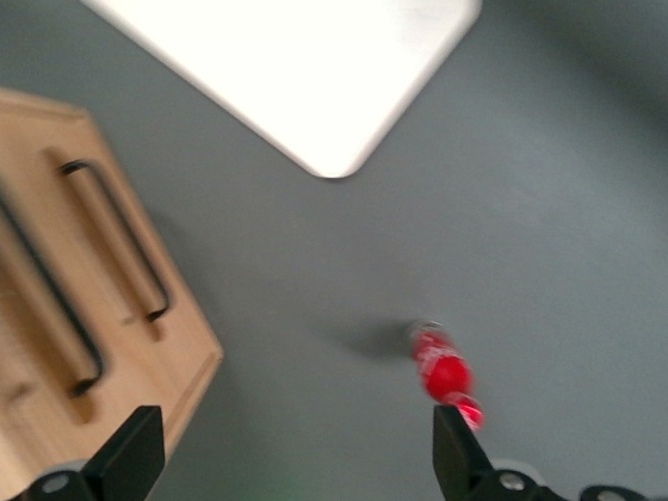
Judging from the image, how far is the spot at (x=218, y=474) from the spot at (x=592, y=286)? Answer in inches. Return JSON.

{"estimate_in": 22.1}

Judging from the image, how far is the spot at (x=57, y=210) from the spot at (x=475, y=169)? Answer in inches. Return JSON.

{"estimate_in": 17.5}

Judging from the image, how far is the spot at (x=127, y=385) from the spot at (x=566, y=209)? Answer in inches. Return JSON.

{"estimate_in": 20.5}

